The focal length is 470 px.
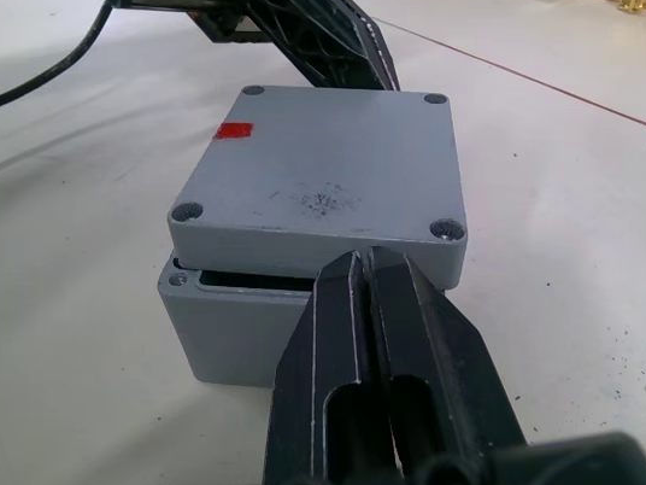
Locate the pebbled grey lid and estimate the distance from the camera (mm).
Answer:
[327,179], 117 mm

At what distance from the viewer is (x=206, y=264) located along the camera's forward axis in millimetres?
108

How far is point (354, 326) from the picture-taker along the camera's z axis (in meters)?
0.079

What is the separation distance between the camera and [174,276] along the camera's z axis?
0.368 feet

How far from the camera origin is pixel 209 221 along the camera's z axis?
10.2 cm

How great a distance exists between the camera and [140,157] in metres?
0.225

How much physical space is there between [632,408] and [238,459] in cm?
10.8

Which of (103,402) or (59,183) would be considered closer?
(103,402)

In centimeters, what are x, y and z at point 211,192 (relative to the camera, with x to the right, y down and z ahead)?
(-2.5, -1.1, 10.9)

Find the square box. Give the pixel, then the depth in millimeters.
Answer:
(230, 323), 113 millimeters

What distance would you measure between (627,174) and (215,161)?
0.636 feet

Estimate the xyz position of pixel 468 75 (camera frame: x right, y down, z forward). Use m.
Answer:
(0.088, -0.100, 0.281)

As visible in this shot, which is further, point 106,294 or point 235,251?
point 106,294

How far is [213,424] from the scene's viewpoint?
0.130 meters

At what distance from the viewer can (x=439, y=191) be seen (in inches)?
4.44

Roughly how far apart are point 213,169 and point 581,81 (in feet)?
0.885

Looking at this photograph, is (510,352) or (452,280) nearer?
(452,280)

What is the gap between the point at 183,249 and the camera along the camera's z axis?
4.16 inches

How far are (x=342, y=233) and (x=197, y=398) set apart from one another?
0.227ft
